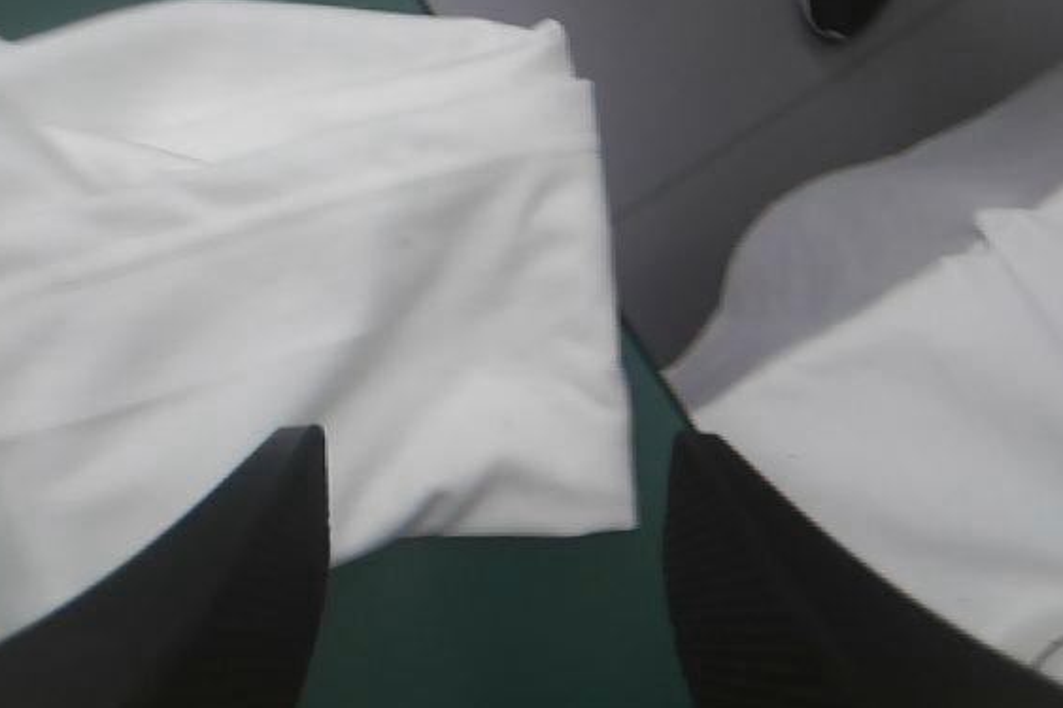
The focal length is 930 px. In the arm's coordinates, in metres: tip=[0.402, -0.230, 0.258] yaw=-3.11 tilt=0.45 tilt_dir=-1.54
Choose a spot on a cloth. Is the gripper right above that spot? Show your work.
Cloth: at (189, 229)
Spot straight below the gripper: (489, 403)
Offset right in the image ≈ -0.094 m
Offset up in the image ≈ 0.052 m
Image right, in the arm's axes = (cos(yaw), sin(yaw)) = (cos(-3.11), sin(-3.11)) = (-1.000, -0.032)
Image up, in the arm's axes = (-sin(yaw), cos(yaw)) = (0.032, -1.000)
Move = offset right · image right + offset up · image up = -0.094 · (-1.000, -0.032) + 0.052 · (0.032, -1.000) = (0.096, -0.049) m
Goal = tip + move = (0.402, -0.230) + (0.096, -0.049) = (0.498, -0.279) m
Length of the move = √(0.096² + (-0.049)²) = 0.108 m
Lined up (within 0.02 m)? 0.108 ≥ 0.02, so no
